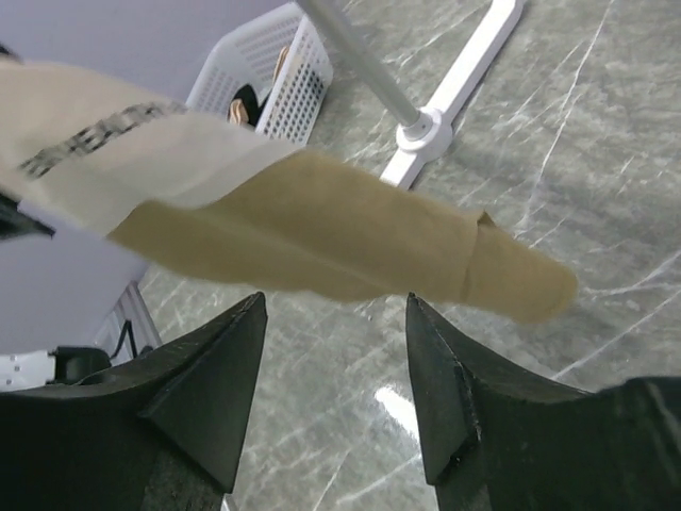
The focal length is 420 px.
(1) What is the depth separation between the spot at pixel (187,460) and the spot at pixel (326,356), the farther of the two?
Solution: That's about 37.4 cm.
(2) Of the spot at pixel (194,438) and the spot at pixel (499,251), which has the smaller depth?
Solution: The spot at pixel (194,438) is in front.
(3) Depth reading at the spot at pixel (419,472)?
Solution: Roughly 34.7 cm.
